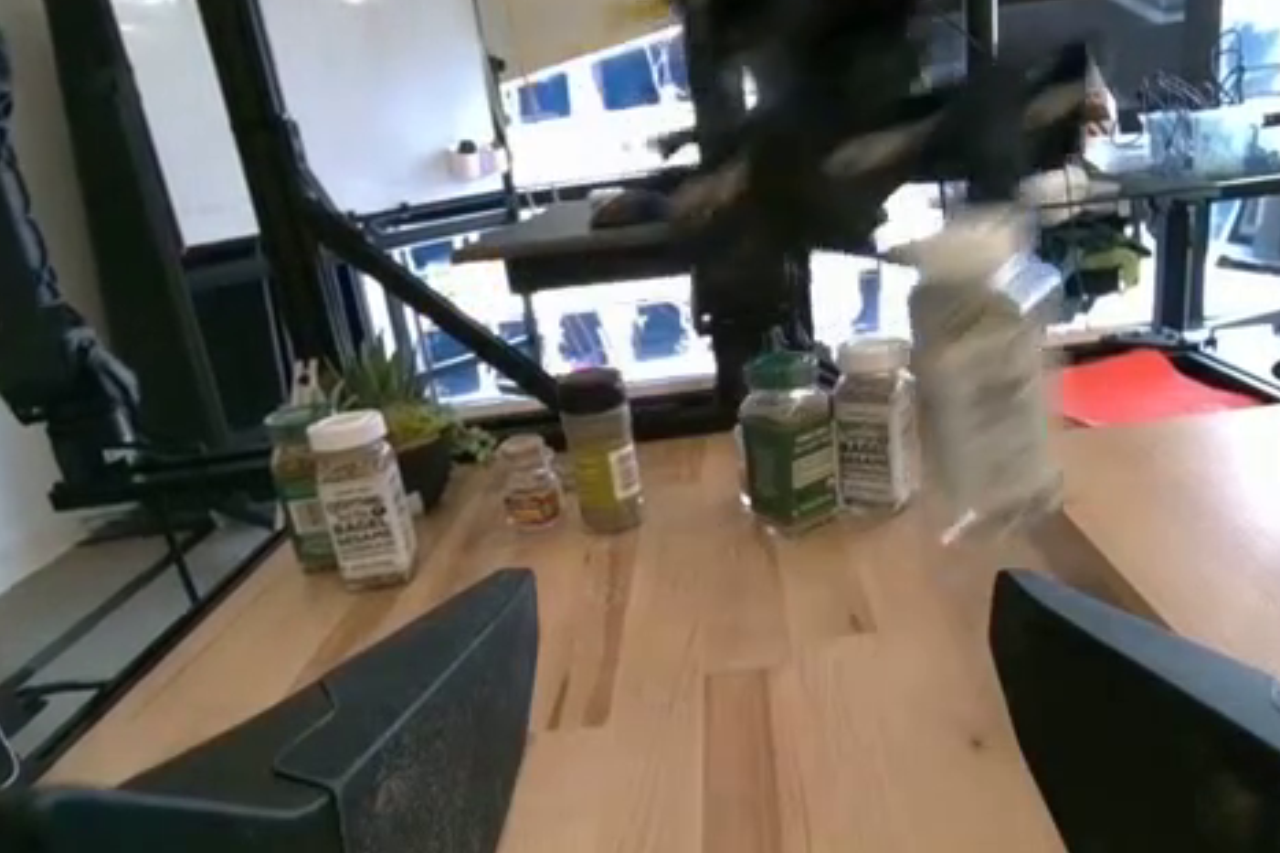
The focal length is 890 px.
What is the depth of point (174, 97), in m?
2.375
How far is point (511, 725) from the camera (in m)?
0.094
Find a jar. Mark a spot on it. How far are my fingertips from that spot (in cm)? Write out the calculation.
Where the fingertips would meet: at (772, 606), depth ~ 10.9 cm
Jar: at (360, 492), depth ~ 54.9 cm
Forward = object depth - fingertip depth = 54.9 - 10.9 = 44.0 cm
Right of the fingertips ~ -21.2 cm
Down from the fingertips ~ 0.5 cm
Straight-line distance = sqrt(forward**2 + right**2 + down**2) = sqrt(44.0**2 + (-21.2)**2 + 0.5**2) = 48.8 cm
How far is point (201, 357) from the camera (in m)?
2.518
